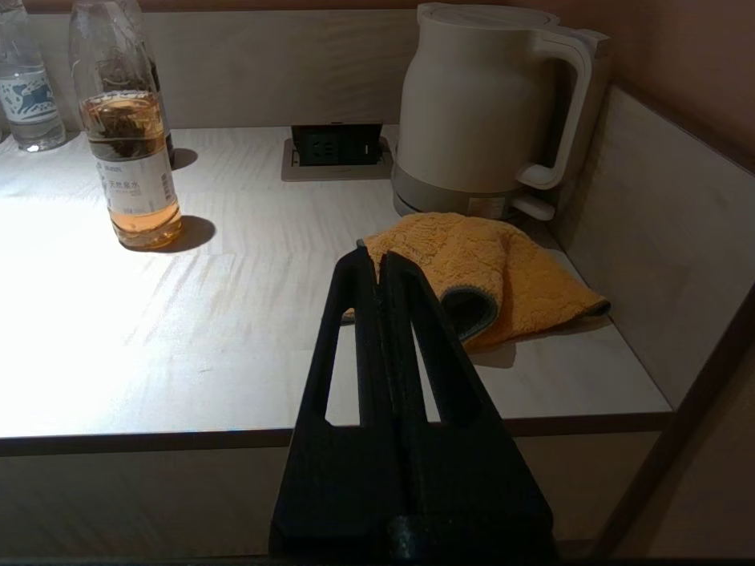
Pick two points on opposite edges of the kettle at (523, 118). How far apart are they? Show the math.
Physical size ~ 16.8 cm
Edge pixels: (401, 103), (592, 127)
Size in pixels = sqrt((592 - 401)**2 + (127 - 103)**2) = 193 px
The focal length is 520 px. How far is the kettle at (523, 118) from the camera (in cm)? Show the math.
Distance = focal length * physical size / size in pixels = 520 * 16.8 / 193 = 45.3 cm
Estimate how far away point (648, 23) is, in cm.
37.6
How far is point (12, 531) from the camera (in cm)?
36.8
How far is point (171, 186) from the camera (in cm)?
47.8
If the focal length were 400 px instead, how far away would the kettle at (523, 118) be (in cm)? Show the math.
Distance = focal length * physical size / size in pixels = 400 * 16.8 / 193 = 34.8 cm
